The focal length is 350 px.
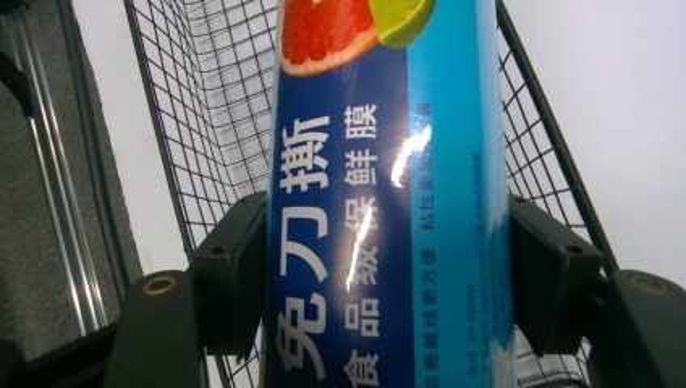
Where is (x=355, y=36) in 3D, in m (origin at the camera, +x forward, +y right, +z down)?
(0.070, 0.002, -0.031)

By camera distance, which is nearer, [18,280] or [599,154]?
[599,154]

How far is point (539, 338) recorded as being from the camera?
7.4 centimetres

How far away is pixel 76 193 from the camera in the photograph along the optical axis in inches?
42.28

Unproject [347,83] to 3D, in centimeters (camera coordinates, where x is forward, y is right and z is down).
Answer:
(6.9, 0.1, -2.2)

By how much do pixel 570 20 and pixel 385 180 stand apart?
0.672 ft

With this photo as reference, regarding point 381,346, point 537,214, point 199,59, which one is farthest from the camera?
point 199,59

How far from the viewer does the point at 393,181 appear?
0.065 metres

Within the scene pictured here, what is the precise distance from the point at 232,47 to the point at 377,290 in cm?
22.0

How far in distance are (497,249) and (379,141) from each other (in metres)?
0.032

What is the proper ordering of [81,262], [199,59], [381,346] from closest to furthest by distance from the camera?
[381,346], [199,59], [81,262]

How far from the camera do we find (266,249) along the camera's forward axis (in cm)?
8.2

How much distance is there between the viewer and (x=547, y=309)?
0.234 feet

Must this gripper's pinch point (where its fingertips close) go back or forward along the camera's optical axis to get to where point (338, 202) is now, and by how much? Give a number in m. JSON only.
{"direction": "back", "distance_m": 0.046}

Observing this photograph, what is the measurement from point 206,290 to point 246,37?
0.206m

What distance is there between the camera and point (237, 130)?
0.227 metres

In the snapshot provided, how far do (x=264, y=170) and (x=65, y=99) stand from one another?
4.155 ft

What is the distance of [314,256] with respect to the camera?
0.068m

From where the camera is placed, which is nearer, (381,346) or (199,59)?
(381,346)

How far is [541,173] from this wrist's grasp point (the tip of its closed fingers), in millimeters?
130

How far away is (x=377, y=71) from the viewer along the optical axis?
0.068 metres

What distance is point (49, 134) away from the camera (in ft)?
3.635

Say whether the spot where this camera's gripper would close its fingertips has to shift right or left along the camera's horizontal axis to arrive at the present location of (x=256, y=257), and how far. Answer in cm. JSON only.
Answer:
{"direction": "left", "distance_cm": 2.9}

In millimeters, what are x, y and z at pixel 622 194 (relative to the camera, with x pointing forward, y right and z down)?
(187, 150, 0)

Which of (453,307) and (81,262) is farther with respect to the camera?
(81,262)

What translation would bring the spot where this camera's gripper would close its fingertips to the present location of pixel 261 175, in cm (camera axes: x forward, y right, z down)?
(10.8, -6.1, -1.9)

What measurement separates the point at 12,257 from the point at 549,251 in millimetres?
1496
